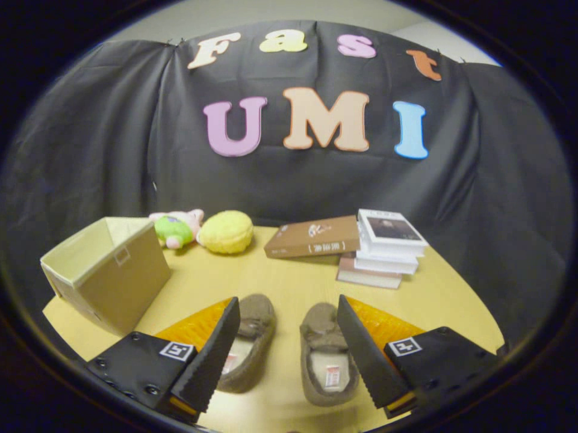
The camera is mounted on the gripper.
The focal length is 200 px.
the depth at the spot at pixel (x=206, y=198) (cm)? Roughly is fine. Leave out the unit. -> 89
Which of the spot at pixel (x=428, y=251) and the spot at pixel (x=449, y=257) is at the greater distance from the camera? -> spot at pixel (x=449, y=257)
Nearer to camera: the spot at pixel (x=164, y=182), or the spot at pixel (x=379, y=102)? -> spot at pixel (x=379, y=102)
